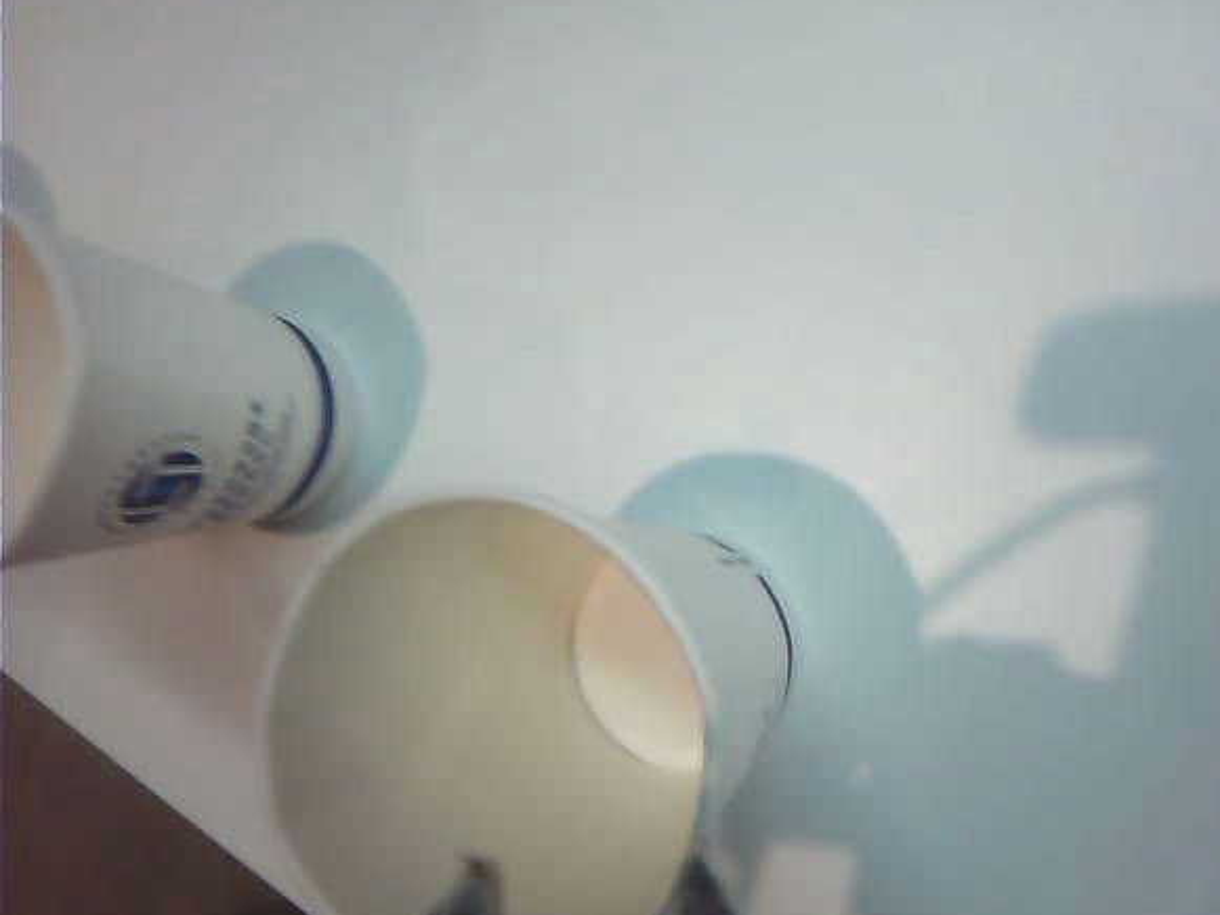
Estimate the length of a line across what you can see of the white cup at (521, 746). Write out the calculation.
Physical size ≈ 7.2 cm
Opposite edges: (268, 688), (730, 794)
Size in the image = √((730 − 268)² + (794 − 688)²) = 474 px
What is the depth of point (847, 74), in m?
0.20
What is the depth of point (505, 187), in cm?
23.4
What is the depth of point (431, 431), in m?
0.24
